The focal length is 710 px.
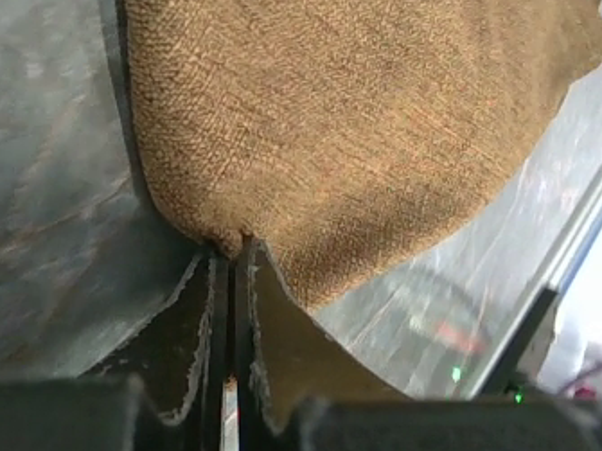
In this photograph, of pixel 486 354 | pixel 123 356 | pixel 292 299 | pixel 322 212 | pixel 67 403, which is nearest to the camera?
pixel 67 403

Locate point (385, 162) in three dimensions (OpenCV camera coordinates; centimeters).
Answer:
(2.0, -1.6, 17.4)

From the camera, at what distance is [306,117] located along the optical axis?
0.145 m

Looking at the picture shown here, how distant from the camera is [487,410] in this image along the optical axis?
0.035 metres

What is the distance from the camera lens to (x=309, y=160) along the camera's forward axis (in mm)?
150

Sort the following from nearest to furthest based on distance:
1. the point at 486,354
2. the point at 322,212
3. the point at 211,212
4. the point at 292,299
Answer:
1. the point at 292,299
2. the point at 211,212
3. the point at 322,212
4. the point at 486,354

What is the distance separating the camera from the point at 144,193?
5.06 inches

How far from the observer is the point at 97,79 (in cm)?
10.9

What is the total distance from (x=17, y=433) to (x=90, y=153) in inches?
3.40

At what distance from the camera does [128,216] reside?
12.7 centimetres

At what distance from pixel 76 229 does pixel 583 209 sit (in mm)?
480

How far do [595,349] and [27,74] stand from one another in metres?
0.776

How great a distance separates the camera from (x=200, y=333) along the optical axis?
0.095 m

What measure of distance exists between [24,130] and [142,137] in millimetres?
23

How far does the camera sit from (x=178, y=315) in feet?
0.331

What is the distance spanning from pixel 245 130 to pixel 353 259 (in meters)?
0.058

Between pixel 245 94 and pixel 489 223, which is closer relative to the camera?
pixel 245 94

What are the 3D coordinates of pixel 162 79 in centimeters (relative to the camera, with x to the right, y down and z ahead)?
(-2.3, -2.4, 11.3)

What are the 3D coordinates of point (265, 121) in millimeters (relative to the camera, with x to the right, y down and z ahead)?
(-7, -20, 134)

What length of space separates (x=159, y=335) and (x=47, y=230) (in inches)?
1.24

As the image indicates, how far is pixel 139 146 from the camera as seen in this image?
12.1cm

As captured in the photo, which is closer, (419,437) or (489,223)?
(419,437)
